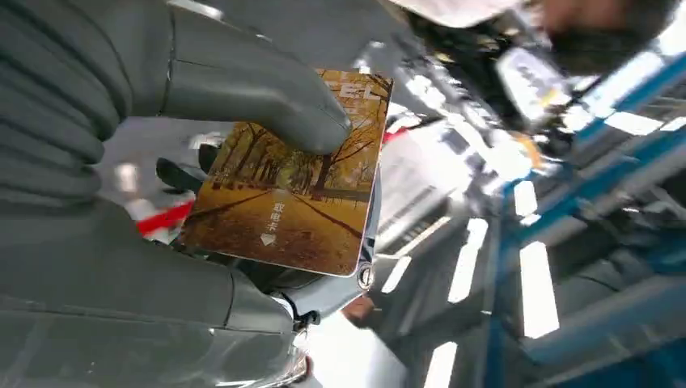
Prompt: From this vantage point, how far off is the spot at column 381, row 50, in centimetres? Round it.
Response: around 346 cm

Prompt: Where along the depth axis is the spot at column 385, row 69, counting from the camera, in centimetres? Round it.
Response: around 349 cm

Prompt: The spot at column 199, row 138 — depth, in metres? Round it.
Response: around 2.44 m

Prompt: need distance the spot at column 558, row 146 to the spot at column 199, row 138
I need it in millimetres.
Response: around 2251 mm

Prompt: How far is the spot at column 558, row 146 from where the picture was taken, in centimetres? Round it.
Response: around 189 cm

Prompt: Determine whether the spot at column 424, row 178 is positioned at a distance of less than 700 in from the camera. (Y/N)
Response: Y

